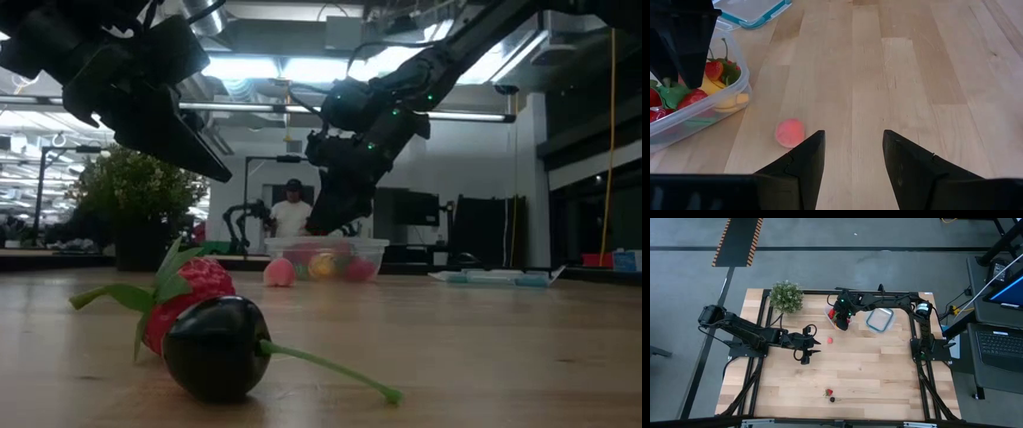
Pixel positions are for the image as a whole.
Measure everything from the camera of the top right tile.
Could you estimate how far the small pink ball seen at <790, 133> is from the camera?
About 20.3 centimetres
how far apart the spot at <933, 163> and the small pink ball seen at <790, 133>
About 16.1 centimetres
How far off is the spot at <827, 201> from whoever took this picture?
About 18.2 centimetres
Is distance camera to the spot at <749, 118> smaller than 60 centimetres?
Yes
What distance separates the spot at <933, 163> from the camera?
About 6.6 centimetres
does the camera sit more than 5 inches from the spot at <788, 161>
No
